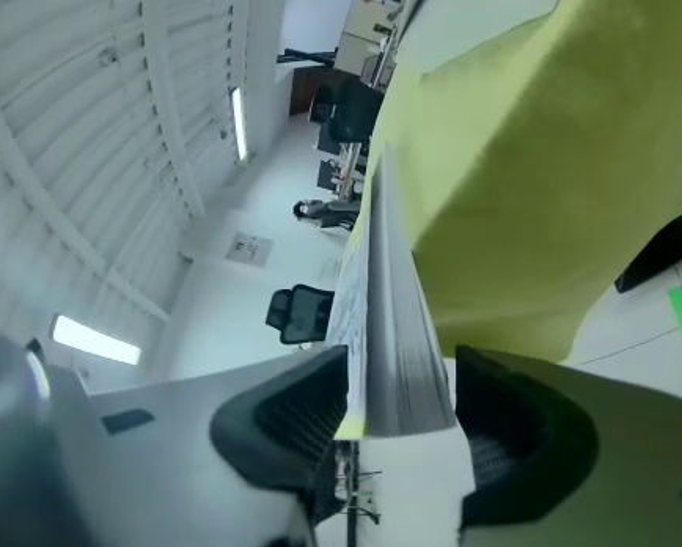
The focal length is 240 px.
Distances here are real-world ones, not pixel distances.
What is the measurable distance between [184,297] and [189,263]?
1.863ft

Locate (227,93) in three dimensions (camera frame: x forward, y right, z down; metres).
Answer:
(3.086, -1.958, -2.712)

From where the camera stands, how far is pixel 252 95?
137.49 inches

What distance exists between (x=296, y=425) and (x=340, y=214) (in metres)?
2.741

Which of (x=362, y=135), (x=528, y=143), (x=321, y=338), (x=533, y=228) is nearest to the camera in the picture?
(x=528, y=143)

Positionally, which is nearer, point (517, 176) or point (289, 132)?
point (517, 176)

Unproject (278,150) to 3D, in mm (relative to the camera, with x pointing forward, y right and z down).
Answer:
(4454, -1338, -2422)

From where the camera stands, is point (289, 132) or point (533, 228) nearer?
point (533, 228)

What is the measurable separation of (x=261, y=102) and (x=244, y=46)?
1.090m

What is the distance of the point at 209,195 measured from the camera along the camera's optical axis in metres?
3.814

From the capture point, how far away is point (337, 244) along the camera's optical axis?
152.01 inches

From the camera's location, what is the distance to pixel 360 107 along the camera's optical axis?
1.457 meters

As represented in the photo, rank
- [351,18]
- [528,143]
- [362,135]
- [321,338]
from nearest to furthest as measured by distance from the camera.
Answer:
[528,143] → [362,135] → [321,338] → [351,18]

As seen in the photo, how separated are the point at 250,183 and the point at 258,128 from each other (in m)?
1.113

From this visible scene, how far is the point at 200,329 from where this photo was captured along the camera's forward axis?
10.402ft

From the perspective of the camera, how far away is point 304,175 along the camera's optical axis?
4.282 metres

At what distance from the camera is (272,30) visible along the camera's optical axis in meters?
2.738

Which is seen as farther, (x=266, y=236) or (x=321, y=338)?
(x=266, y=236)

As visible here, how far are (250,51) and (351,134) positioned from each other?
120.41 inches

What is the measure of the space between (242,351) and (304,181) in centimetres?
295.8

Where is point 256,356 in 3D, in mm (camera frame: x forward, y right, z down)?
(3144, -1115, 1083)

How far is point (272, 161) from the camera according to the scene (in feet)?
14.212

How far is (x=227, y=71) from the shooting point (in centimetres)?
279.6
